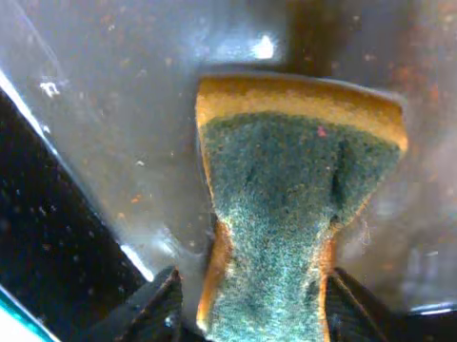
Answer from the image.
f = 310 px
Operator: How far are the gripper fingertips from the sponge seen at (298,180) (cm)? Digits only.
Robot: 3.6
